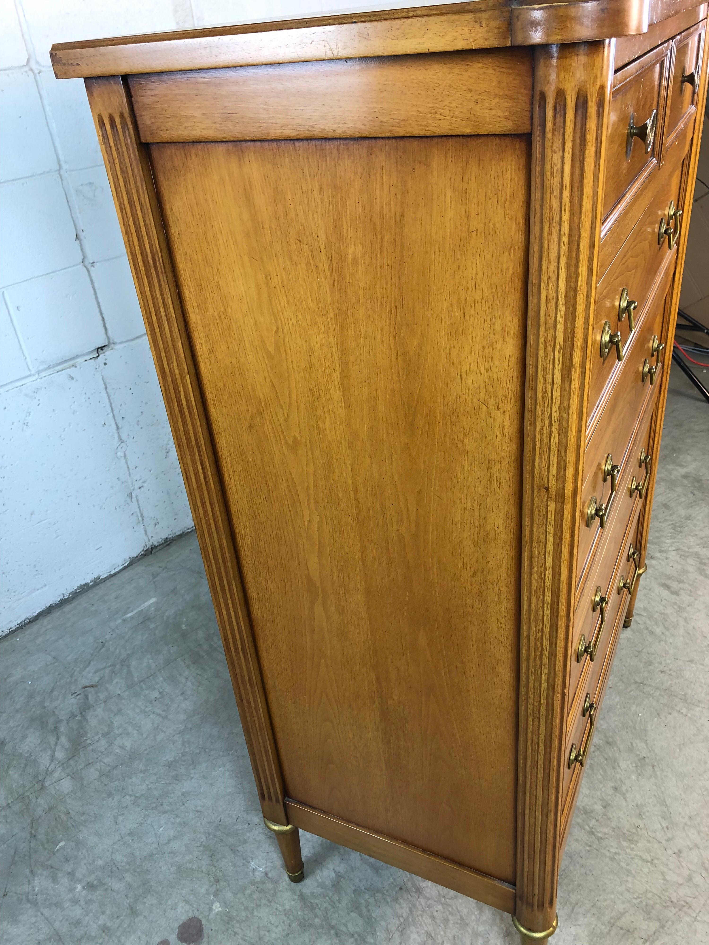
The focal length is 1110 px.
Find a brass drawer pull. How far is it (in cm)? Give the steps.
Location: (598, 633)
Opposite edges: (580, 662), (599, 584)
Size in pixels = sqrt((599 - 580)**2 + (662 - 584)**2) = 80 px
Actual size ~ 12.3 cm
Distance from the camera = focal length * actual size / size in pixels = 1110 * 12.3 / 80 = 170.7 cm
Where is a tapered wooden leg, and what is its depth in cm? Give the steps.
Location: (288, 849)
Opposite edges: (280, 824), (300, 881)
Size in pixels = sqrt((300 - 280)**2 + (881 - 824)**2) = 60 px
Actual size ~ 10.5 cm
Distance from the camera = focal length * actual size / size in pixels = 1110 * 10.5 / 60 = 194.2 cm
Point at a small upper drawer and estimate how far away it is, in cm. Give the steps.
Location: (635, 124)
Opposite edges: (607, 215), (652, 50)
Size in pixels = sqrt((652 - 607)**2 + (215 - 50)**2) = 171 px
Actual size ~ 20.9 cm
Distance from the camera = focal length * actual size / size in pixels = 1110 * 20.9 / 171 = 135.7 cm
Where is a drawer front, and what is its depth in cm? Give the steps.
Location: (619, 429)
Opposite edges: (577, 585), (670, 270)
Size in pixels = sqrt((670 - 577)**2 + (585 - 270)**2) = 328 px
Actual size ~ 49.7 cm
Distance from the camera = focal length * actual size / size in pixels = 1110 * 49.7 / 328 = 168.2 cm
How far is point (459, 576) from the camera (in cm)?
149.4
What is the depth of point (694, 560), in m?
2.664
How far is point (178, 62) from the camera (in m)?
1.304
